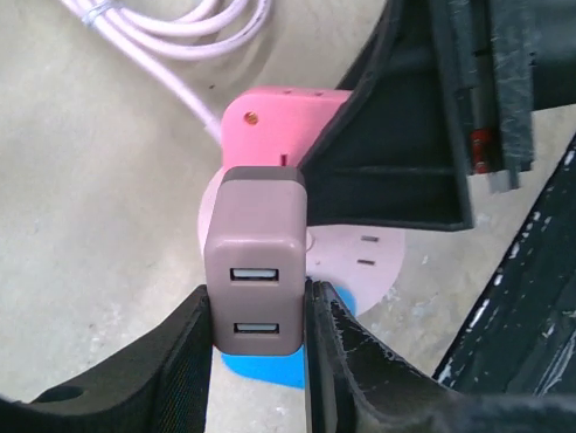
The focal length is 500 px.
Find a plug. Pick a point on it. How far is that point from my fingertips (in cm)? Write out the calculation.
Where the fingertips would meet: at (267, 289), depth ≈ 14.8 cm
Plug: at (256, 234), depth ≈ 12.7 cm
Ahead = object depth - fingertip depth = 12.7 - 14.8 = -2.1 cm
Right of the fingertips ≈ -0.2 cm
Down from the fingertips ≈ -1.7 cm
Distance = √(ahead² + right² + down²) = √((-2.1)² + (-0.2)² + (-1.7)²) = 2.7 cm
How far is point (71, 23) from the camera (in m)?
0.266
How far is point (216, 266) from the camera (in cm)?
12.8
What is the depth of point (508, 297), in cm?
30.8
